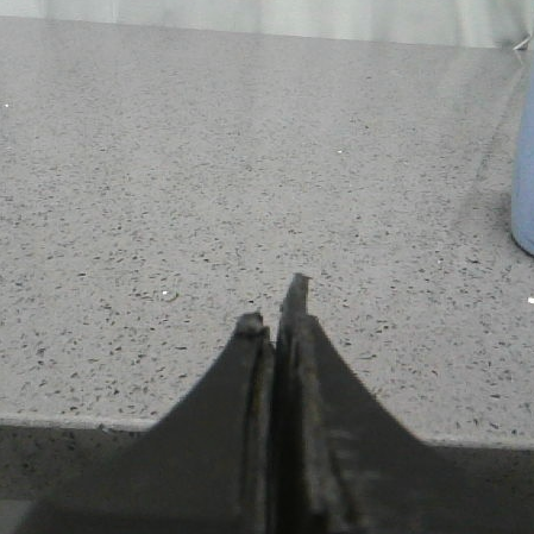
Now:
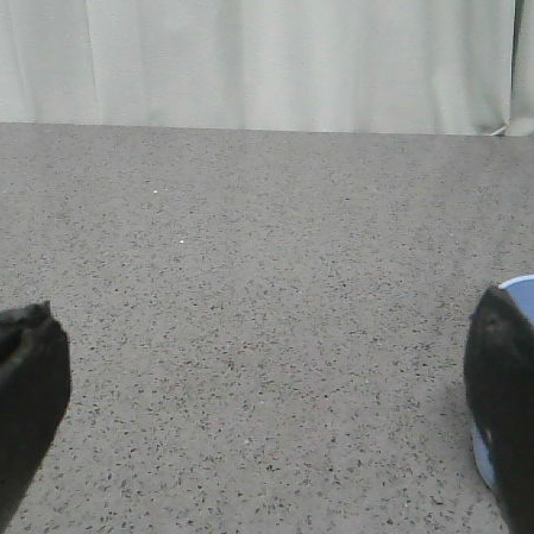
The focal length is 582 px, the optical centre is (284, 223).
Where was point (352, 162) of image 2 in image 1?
[371, 60]
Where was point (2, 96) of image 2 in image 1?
out of view
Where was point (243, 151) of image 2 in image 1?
[258, 48]
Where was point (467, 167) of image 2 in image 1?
[490, 67]
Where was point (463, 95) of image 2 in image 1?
[485, 5]
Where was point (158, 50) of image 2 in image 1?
out of view
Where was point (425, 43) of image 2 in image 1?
out of view
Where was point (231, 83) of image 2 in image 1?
out of view
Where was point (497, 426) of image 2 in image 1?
on the gripper
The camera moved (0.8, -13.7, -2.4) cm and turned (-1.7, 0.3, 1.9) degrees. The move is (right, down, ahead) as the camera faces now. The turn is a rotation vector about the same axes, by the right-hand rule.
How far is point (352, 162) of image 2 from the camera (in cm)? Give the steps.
Match in image 1: (371, 60)
Lens distortion: small
Without the rotation = (371, 60) rotated by (1.7, -0.3, -1.9) degrees = (363, 39)
Shift in y = 39 − 162 = -123 px
Pixels from centre = 39 − 223 = -184 px
Depth = (focal length × move down − pixels from centre × move ahead) ÷ shift = (582 × (-13.7) − (-184) × (-2.4)) ÷ (-123) = (-7973.4 − 441.6) ÷ (-123) = -8415 ÷ (-123) = 68.4 cm
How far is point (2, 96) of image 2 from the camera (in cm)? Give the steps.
Match in image 1: out of view, so can't triangulate
Estimated depth ≈ 74.4 cm
